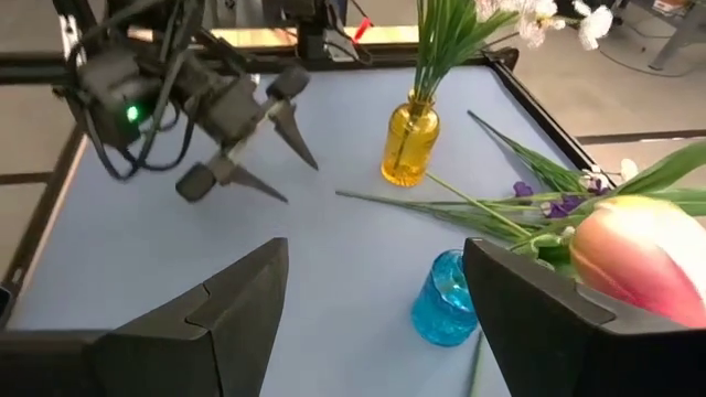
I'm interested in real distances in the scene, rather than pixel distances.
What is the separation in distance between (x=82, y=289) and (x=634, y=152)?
2.53 m

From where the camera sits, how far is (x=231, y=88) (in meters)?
0.34

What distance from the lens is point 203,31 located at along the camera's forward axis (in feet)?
1.95

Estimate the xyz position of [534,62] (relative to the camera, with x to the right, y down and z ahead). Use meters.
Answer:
(1.352, -0.990, 2.636)

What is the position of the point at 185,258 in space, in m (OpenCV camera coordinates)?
(-0.184, 0.069, 0.397)

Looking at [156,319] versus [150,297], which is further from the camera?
[150,297]

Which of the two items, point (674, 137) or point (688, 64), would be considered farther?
point (688, 64)

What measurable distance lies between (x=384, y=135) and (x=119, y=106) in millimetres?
365

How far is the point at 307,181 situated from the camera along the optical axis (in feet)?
1.61

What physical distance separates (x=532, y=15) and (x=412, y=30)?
609 millimetres

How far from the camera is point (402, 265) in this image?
41.5cm

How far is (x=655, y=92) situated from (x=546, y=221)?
289.3 cm

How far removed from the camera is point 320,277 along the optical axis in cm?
39.6

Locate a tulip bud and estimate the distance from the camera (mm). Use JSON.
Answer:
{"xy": [633, 259], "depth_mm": 91}

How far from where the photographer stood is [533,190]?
0.51 metres

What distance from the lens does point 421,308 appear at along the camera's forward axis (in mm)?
346

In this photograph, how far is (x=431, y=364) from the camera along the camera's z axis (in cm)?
34.3

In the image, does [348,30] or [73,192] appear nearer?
[73,192]
